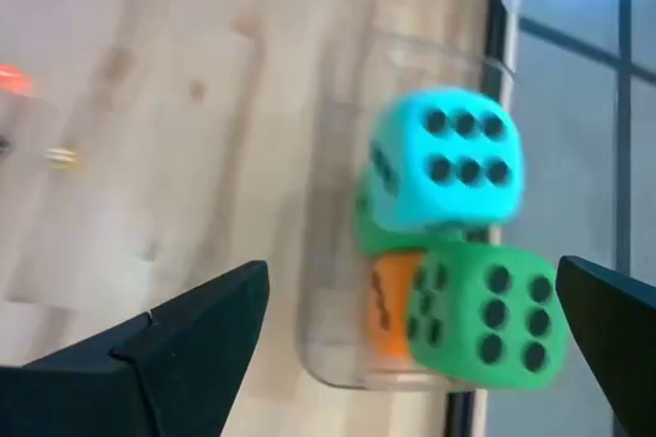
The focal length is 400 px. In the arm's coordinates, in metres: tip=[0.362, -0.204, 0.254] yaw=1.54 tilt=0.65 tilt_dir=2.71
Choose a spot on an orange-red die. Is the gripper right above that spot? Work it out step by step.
Orange-red die: at (390, 276)
Where the gripper would land: (309, 302)
Error right in the picture ≈ 0.054 m
Error up in the picture ≈ 0.020 m
Picture right, in the arm's axes = (cos(yaw), sin(yaw)) = (cos(1.54), sin(1.54)) = (0.031, 1.000)
Picture up, in the arm's axes = (-sin(yaw), cos(yaw)) = (-1.000, 0.031)
Move = error right · picture right + error up · picture up = 0.054 · (0.031, 1.000) + 0.020 · (-1.000, 0.031) = (-0.018, 0.055) m
Target = tip + move = (0.362, -0.204) + (-0.018, 0.055) = (0.344, -0.149) m
Length of the move = √((-0.018)² + 0.055²) = 0.058 m
Lined up (within 0.02 m)? 0.058 ≥ 0.02, so no
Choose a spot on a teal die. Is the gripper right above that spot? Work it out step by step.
Teal die: at (444, 145)
Where the gripper would land: (309, 302)
Error right in the picture ≈ 0.052 m
Error up in the picture ≈ 0.085 m
Picture right, in the arm's axes = (cos(yaw), sin(yaw)) = (cos(1.54), sin(1.54)) = (0.031, 1.000)
Picture up, in the arm's axes = (-sin(yaw), cos(yaw)) = (-1.000, 0.031)
Move = error right · picture right + error up · picture up = 0.052 · (0.031, 1.000) + 0.085 · (-1.000, 0.031) = (-0.083, 0.055) m
Target = tip + move = (0.362, -0.204) + (-0.083, 0.055) = (0.279, -0.149) m
Length of the move = √((-0.083)² + 0.055²) = 0.100 m
Lined up (within 0.02 m)? 0.100 ≥ 0.02, so no
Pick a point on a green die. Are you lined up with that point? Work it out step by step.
Green die: at (486, 321)
Where the gripper would land: (309, 302)
Error right in the picture ≈ 0.079 m
Error up in the picture ≈ -0.013 m
Picture right, in the arm's axes = (cos(yaw), sin(yaw)) = (cos(1.54), sin(1.54)) = (0.031, 1.000)
Picture up, in the arm's axes = (-sin(yaw), cos(yaw)) = (-1.000, 0.031)
Move = error right · picture right + error up · picture up = 0.079 · (0.031, 1.000) + (-0.013) · (-1.000, 0.031) = (0.015, 0.079) m
Target = tip + move = (0.362, -0.204) + (0.015, 0.079) = (0.377, -0.125) m
Length of the move = √(0.015² + 0.079²) = 0.080 m
Lined up (within 0.02 m)? 0.080 ≥ 0.02, so no
